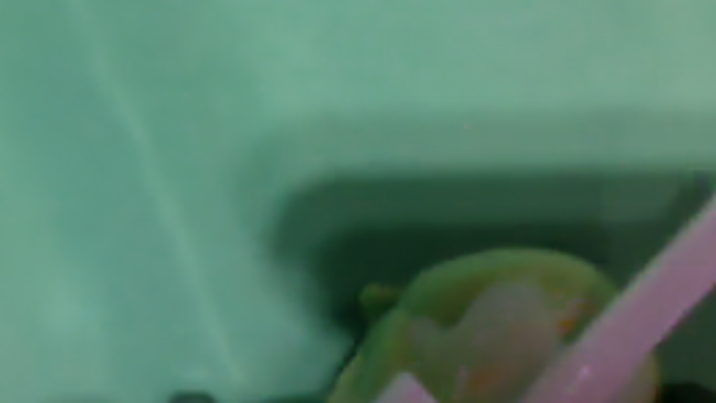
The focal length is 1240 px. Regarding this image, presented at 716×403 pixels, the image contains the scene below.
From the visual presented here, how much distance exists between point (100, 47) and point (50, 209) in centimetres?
2.9

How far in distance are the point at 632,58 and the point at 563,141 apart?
0.02m

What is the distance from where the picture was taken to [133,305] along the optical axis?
8.47 inches

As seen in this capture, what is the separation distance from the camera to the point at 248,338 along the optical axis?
0.22 meters

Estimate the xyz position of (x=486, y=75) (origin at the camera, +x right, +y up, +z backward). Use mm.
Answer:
(23, 22, -222)

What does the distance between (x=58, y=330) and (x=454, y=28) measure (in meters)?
0.09

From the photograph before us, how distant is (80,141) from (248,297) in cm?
4.0

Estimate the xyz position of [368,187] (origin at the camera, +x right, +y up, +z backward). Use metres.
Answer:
(0.002, 0.002, -0.221)

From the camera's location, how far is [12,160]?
0.21 metres

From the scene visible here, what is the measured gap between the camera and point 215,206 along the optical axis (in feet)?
0.71

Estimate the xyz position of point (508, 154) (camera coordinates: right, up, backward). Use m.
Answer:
(0.027, 0.008, -0.224)

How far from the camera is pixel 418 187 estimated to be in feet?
0.73

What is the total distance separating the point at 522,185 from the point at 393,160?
0.078 feet

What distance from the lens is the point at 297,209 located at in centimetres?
21.9

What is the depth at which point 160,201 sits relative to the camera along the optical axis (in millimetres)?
214

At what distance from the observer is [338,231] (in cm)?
22.0

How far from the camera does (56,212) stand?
0.693ft
